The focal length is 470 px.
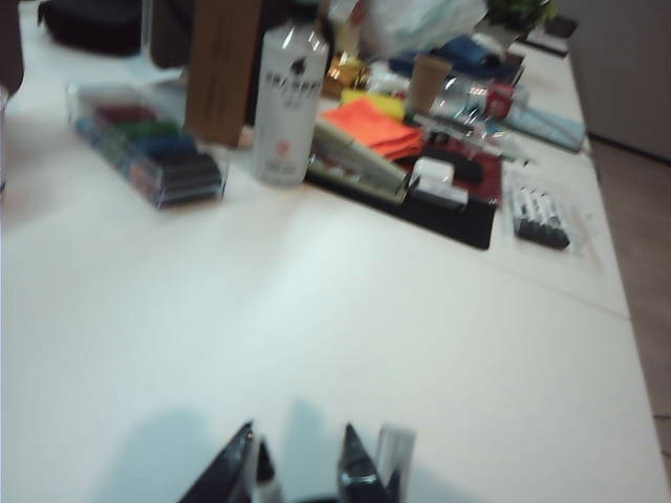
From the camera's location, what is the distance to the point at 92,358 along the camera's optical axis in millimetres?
304

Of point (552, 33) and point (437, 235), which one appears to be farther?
point (552, 33)

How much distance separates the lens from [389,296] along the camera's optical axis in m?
0.43

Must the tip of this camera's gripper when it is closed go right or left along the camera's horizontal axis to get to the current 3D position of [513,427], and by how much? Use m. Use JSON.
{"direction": "right", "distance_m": 0.131}

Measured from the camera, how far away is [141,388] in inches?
11.63

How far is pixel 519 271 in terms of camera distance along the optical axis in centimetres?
53.0

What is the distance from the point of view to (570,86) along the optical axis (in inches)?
68.32

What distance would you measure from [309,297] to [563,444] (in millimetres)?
220

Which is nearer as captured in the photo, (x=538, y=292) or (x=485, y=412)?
(x=485, y=412)

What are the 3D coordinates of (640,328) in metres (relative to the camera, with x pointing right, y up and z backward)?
(1.176, -0.302, -1.905)

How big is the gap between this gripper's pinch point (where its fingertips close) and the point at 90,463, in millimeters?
214

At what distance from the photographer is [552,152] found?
942 mm

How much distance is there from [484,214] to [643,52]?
381.6 centimetres

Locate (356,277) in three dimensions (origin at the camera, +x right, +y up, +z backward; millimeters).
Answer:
(12, -23, -446)

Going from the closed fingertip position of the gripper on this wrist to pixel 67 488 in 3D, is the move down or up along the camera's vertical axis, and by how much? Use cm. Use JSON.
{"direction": "down", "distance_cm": 8.1}

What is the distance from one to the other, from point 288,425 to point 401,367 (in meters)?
0.10

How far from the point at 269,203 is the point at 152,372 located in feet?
0.83

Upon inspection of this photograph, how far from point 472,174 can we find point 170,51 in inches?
18.83

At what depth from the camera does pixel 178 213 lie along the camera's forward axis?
1.510ft

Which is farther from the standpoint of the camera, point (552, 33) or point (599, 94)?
point (599, 94)

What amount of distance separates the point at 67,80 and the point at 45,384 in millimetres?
530

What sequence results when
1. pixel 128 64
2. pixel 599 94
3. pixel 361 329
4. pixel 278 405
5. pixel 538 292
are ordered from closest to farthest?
pixel 278 405, pixel 361 329, pixel 538 292, pixel 128 64, pixel 599 94

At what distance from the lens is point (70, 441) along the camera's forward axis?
0.849 ft

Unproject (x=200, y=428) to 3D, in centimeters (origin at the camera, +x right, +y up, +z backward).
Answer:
(-8.5, -10.4, -28.4)

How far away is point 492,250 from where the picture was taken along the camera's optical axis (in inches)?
21.83

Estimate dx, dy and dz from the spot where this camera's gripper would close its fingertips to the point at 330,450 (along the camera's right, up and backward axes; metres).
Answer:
(0.001, -0.083, -0.198)

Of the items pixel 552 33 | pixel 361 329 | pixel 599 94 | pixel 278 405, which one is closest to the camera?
pixel 278 405
